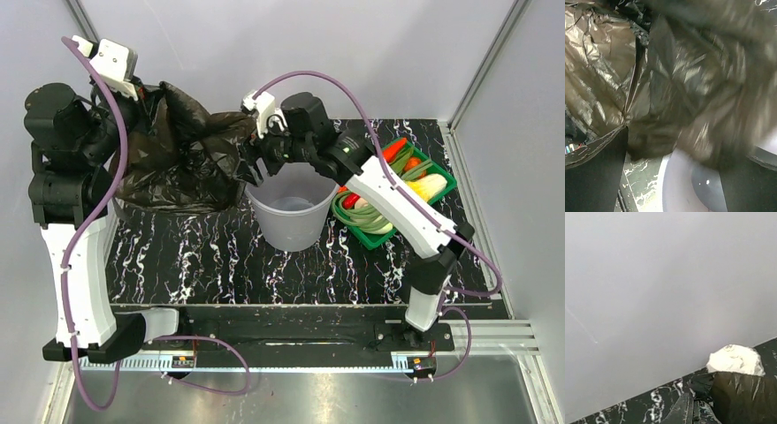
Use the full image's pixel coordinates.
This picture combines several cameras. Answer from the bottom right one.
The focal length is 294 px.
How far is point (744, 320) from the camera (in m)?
0.800
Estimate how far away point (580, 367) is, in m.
0.699
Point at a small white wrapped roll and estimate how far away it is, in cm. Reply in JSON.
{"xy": [734, 359], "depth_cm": 72.5}
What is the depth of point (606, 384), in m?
0.772
